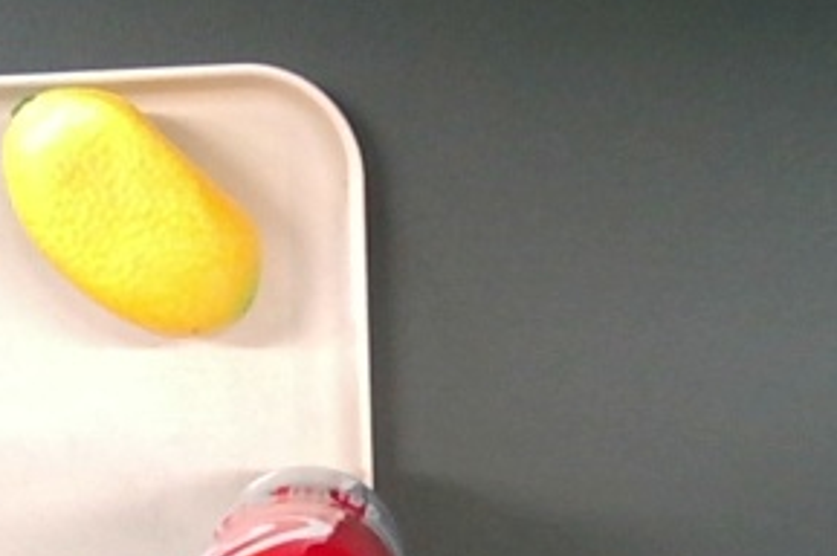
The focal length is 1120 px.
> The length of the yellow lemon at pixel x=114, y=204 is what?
close to 8.3cm
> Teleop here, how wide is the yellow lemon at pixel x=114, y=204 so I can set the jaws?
Approximately 4.6cm.
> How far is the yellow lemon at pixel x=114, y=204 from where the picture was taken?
Somewhere near 30.0cm.
